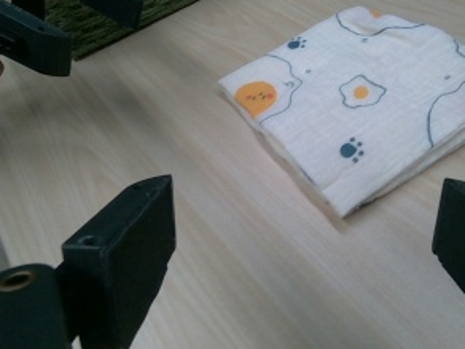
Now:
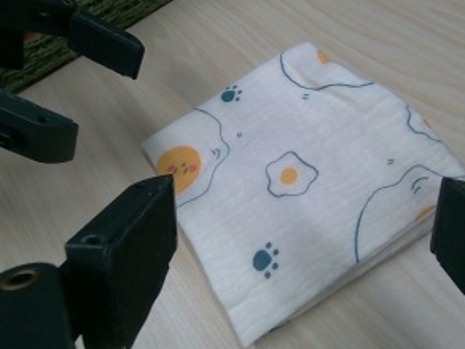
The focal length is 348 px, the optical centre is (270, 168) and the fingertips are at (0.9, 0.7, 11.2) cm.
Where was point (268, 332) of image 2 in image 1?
[360, 205]
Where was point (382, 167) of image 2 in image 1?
[440, 81]
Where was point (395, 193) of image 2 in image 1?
[456, 97]
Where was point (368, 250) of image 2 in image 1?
[440, 137]
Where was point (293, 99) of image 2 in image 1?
[354, 42]
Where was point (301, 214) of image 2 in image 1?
[377, 116]
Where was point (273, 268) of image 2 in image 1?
[359, 155]
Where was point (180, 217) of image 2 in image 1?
[269, 126]
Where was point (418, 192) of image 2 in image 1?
out of view
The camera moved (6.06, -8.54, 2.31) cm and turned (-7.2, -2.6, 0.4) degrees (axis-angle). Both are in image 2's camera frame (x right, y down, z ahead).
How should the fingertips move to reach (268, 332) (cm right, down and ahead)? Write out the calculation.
In image 1: (360, 205)
Lens distortion: small
With the camera's turn undone = (360, 205) rotated by (7.2, 2.6, -0.4) degrees = (377, 161)
Parallax in y = 161 - 332 = -171 px
Pixels from centre = 161 - 168 = -7 px
Depth = (focal length × move down - pixels from centre × move ahead) / parallax = (348 × (-8.54) - (-7) × 2.31) / (-171) = (-2971.92 - (-16.17)) / (-171) = -2955.75 / (-171) = 17.3 cm
Right of the camera = (x - centre x) × depth / focal length = (268 - 270) × 17.3 / 348 = -0.1 cm
Down from the camera = (y - centre y) × depth / focal length = (332 - 168) × 17.3 / 348 = 8.2 cm
From the fingertips = (right, down, depth) - fingertips = (-0.1, 8.2, 17.3) - (0.9, 0.7, 11.2) = (-1.0, 7.5, 6.1) cm
Would the fingertips close on that exact spot? no
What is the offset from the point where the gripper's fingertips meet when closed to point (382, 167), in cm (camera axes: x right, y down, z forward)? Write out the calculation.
In image 1: (440, 81)
Lens distortion: small
With the camera's turn undone = (440, 81) rotated by (7.2, 2.6, -0.4) degrees = (467, 29)
Parallax in y = 29 - 167 = -138 px
Pixels from centre = 29 - 168 = -139 px
Depth = (focal length × move down - pixels from centre × move ahead) / parallax = (348 × (-8.54) - (-139) × 2.31) / (-138) = (-2971.92 - (-321.09)) / (-138) = -2650.83 / (-138) = 19.2 cm
Right of the camera = (x - centre x) × depth / focal length = (382 - 270) × 19.2 / 348 = 6.2 cm
Down from the camera = (y - centre y) × depth / focal length = (167 - 168) × 19.2 / 348 = -0.1 cm
From the fingertips = (right, down, depth) - fingertips = (6.2, -0.1, 19.2) - (0.9, 0.7, 11.2) = (5.3, -0.8, 8.0) cm
Would the fingertips close on that exact spot? no
